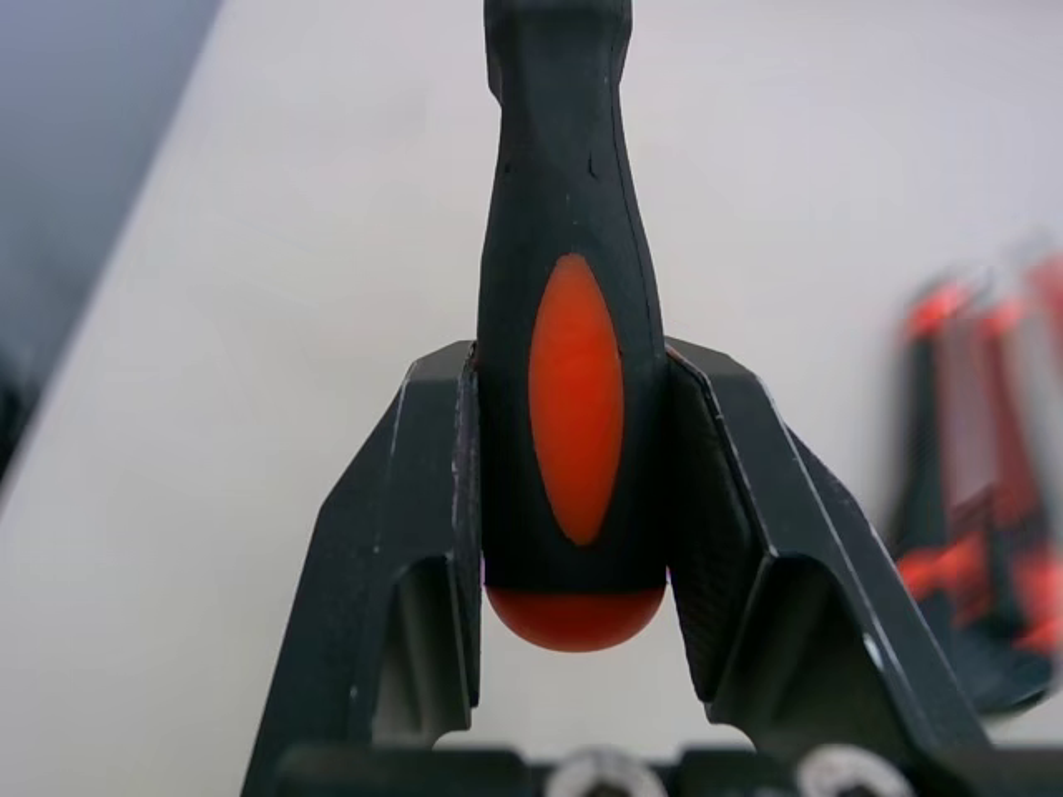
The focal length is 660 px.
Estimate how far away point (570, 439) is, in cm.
7.4
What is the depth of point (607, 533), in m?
0.074
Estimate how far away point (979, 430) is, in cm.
18.9
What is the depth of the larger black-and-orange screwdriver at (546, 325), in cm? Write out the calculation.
True size ≈ 2.2 cm
Opposite edges: (479, 325), (660, 325)
Size in the image = 660 - 479 = 181 px
Depth = focal length * true size / size in the image = 660 * 2.2 / 181 = 8.0 cm
